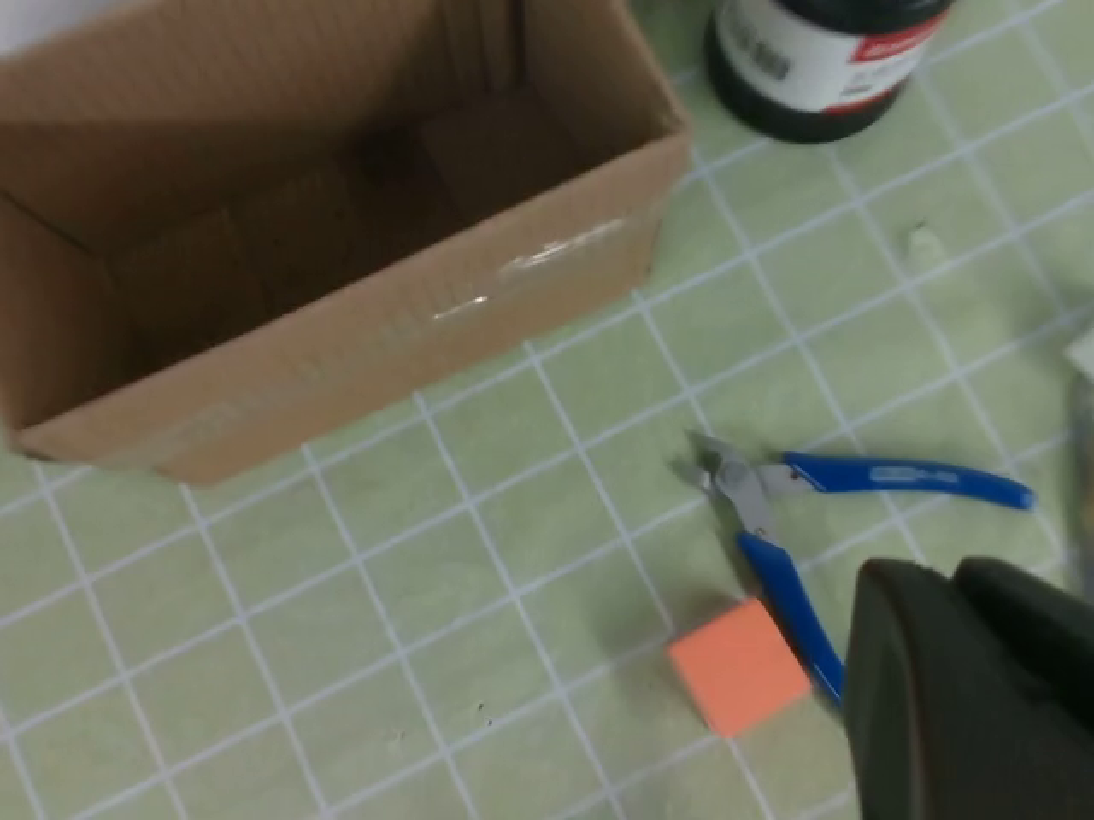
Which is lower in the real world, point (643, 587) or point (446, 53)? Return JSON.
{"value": "point (643, 587)"}
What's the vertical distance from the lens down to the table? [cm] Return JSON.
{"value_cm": 40.2}
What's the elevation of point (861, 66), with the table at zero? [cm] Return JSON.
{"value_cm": 5.9}
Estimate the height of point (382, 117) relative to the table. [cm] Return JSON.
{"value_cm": 2.3}
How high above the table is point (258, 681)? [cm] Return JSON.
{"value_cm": 0.0}
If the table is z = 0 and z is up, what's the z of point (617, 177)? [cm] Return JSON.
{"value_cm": 13.4}
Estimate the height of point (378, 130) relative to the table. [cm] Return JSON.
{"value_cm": 1.5}
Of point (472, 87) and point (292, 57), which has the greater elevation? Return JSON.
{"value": "point (292, 57)"}
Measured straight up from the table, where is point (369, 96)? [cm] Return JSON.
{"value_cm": 4.0}
